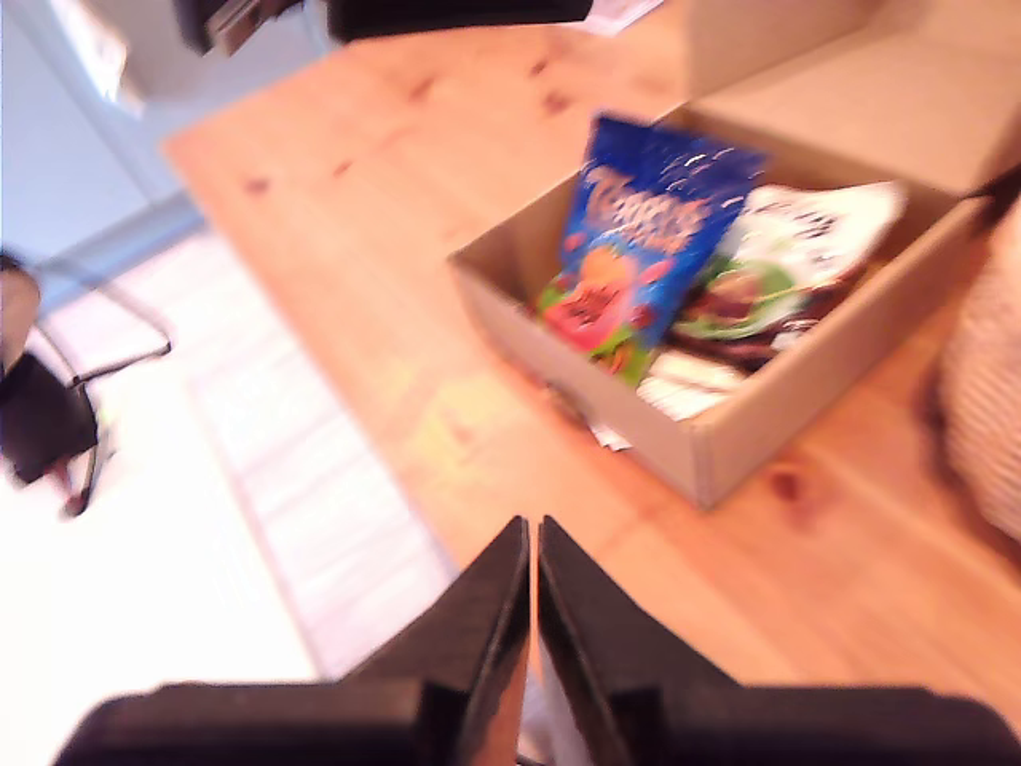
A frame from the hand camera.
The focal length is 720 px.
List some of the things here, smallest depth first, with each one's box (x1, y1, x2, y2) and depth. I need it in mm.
woven basket: [941, 203, 1021, 541]; 279 mm
white snack bag: [673, 182, 906, 362]; 388 mm
blue snack bag: [538, 116, 763, 385]; 392 mm
cardboard box: [451, 0, 1021, 507]; 446 mm

